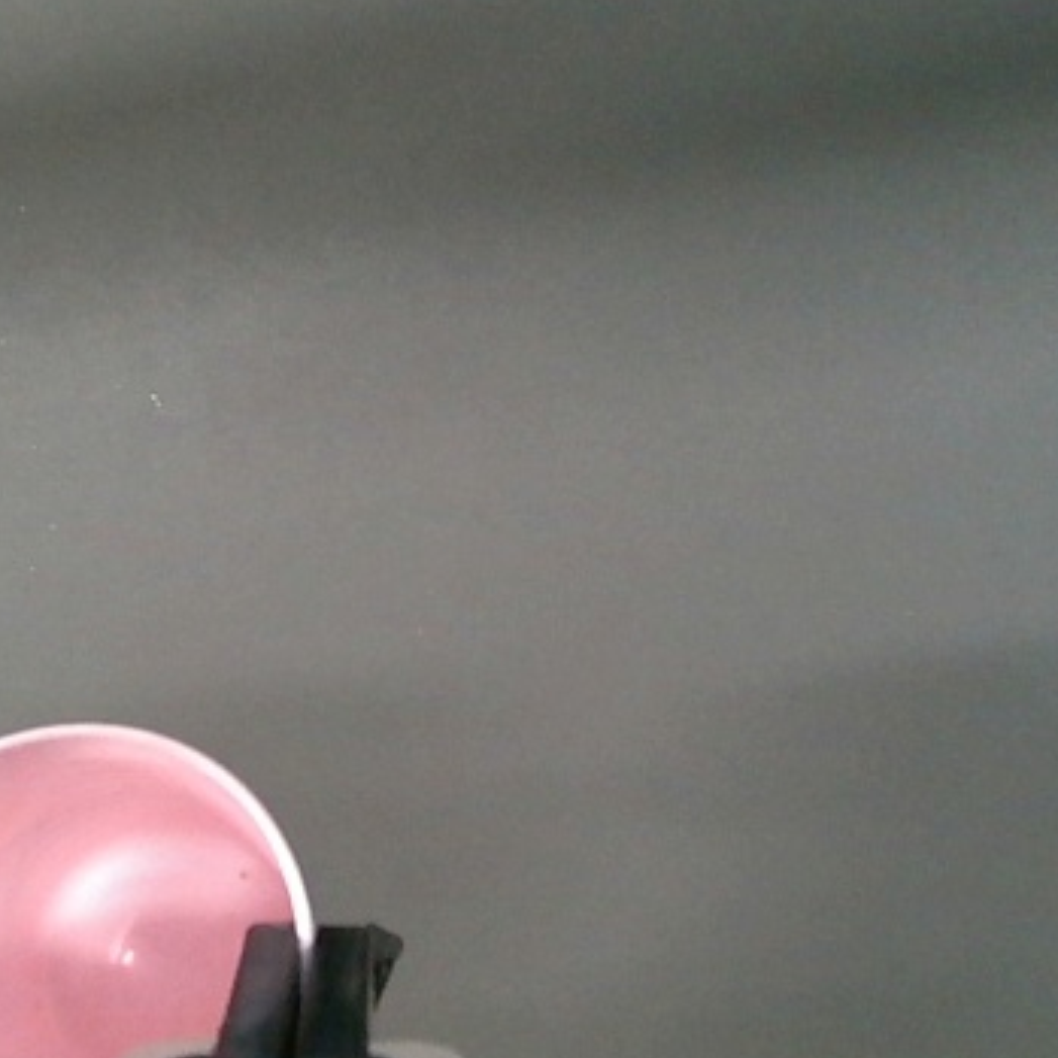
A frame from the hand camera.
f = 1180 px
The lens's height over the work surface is 19.6 inches.
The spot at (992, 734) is 0.0 inches above the work surface.
